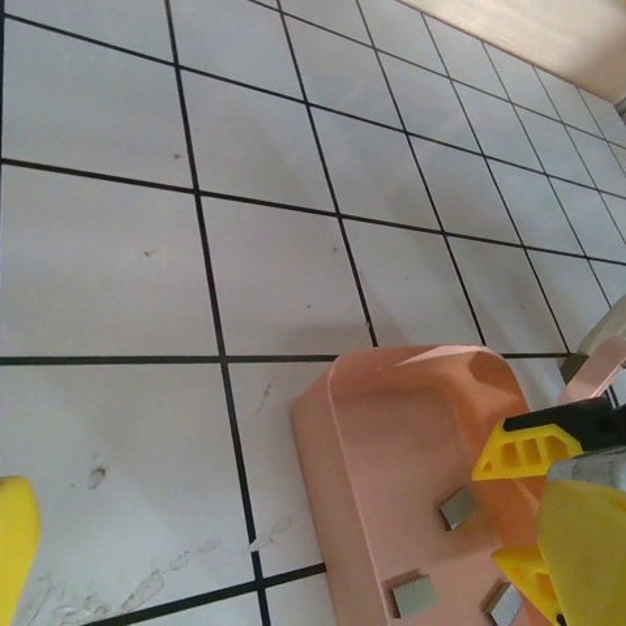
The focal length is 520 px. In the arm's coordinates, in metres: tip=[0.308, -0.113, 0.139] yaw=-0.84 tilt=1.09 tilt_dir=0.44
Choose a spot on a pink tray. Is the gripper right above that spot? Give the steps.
Pink tray: pixel (394, 424)
Spot straight below the gripper: (114, 566)
Gap right in the picture ≈ 0.139 m
Gap up in the picture ≈ 0.078 m
Picture right, in the arm's axes = (cos(yaw), sin(yaw)) = (cos(-0.84), sin(-0.84)) = (0.667, -0.745)
Picture up, in the arm's axes = (-sin(yaw), cos(yaw)) = (0.745, 0.667)
Move = gap right × picture right + gap up × picture up = 0.139 × (0.667, -0.745) + 0.078 × (0.745, 0.667) = (0.151, -0.052) m
Target = tip + move = (0.308, -0.113) + (0.151, -0.052) = (0.459, -0.165) m
Length of the move = √(0.151² + (-0.052)²) = 0.160 m
Lined up (within 0.02 m)? 0.160 ≥ 0.02, so no
